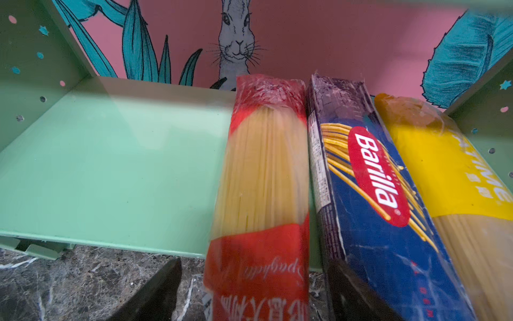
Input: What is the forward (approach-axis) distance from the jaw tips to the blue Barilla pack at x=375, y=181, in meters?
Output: about 0.044 meters
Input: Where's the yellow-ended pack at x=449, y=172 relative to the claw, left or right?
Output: right
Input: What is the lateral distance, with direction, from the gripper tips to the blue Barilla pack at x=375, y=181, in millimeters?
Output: right by 84 millimeters
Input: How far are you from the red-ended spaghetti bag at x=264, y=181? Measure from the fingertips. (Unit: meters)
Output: about 0.050 meters
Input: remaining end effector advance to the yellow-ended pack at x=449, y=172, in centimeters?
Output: about 7.1 centimeters
